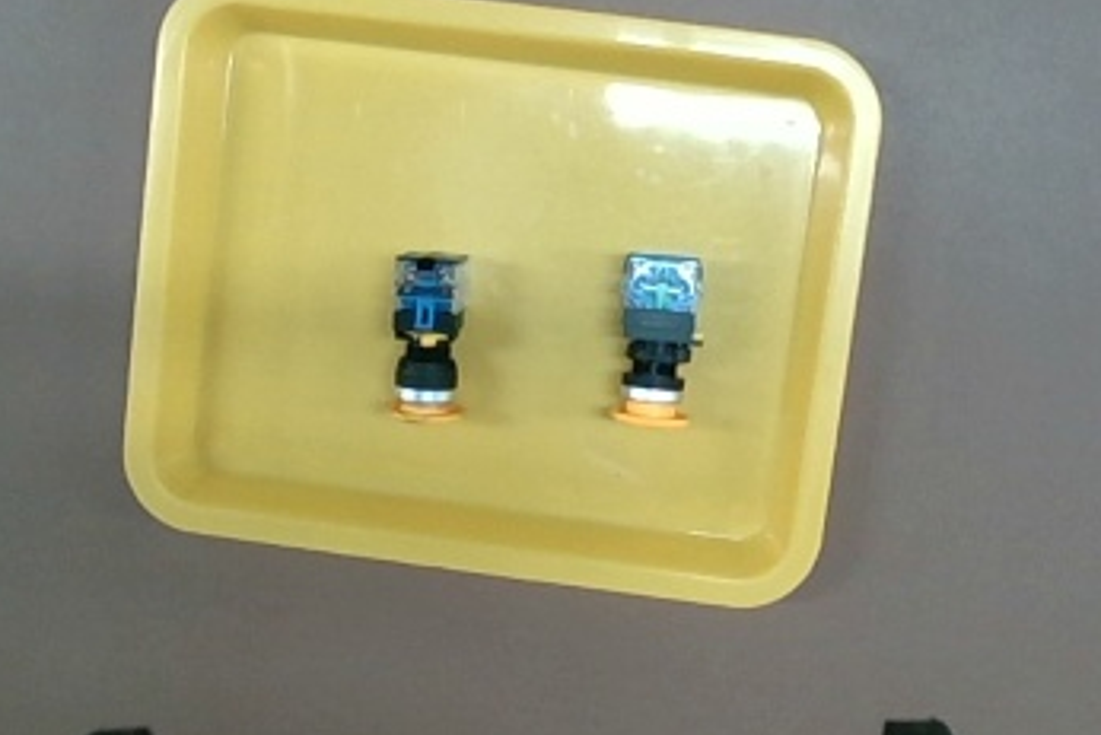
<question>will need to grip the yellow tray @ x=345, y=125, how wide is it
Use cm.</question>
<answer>about 33.1 centimetres</answer>
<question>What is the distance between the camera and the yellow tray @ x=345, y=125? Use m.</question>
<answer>about 0.589 metres</answer>
